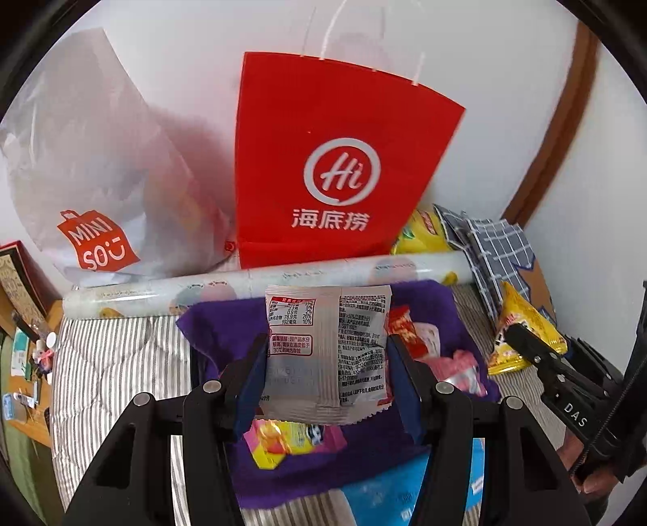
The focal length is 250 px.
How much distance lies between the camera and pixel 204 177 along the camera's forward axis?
314 mm

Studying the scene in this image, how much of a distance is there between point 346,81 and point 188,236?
227mm

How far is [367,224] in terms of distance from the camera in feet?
1.03

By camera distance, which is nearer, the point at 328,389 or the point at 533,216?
the point at 328,389

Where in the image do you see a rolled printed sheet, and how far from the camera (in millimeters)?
(162, 291), 232 millimeters

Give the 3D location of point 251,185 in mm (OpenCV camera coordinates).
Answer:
(-80, -93, 237)

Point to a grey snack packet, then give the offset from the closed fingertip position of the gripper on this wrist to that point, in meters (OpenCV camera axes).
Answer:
[328,348], offset (0.000, -0.003, -0.024)

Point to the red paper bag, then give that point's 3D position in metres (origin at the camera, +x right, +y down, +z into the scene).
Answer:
(336, 162), at (0.008, -0.116, 0.237)

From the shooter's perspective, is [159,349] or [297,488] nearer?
[297,488]

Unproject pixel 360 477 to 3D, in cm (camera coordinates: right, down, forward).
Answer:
(2.7, 17.3, 16.1)

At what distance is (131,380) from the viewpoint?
19.6cm

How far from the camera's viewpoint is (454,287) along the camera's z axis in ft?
1.33

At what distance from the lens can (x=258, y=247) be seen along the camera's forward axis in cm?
30.6

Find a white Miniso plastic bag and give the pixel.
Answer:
[93,182]

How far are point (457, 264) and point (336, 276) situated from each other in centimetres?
22.7

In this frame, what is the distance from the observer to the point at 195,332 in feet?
0.73

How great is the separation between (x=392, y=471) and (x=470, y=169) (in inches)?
21.41

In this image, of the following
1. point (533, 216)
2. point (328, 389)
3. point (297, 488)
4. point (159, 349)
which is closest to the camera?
point (328, 389)

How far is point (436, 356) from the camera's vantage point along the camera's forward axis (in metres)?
0.29

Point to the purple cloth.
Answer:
(218,324)

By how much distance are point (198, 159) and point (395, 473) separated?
1.424 feet

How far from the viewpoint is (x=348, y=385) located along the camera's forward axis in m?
0.10
